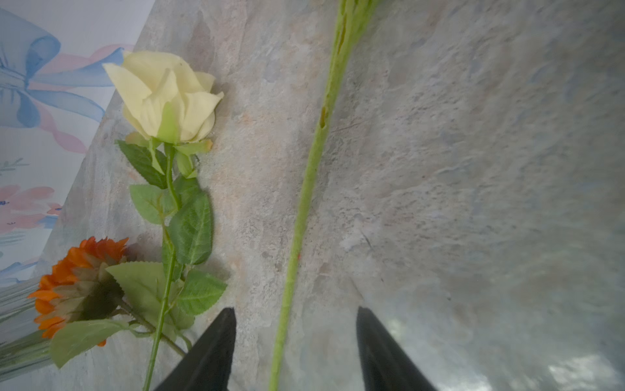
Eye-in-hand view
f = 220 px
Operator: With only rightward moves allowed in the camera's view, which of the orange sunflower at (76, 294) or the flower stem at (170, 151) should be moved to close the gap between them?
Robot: The orange sunflower
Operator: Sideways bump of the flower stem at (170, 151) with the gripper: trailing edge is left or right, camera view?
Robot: Right
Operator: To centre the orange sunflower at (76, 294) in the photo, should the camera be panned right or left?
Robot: Left
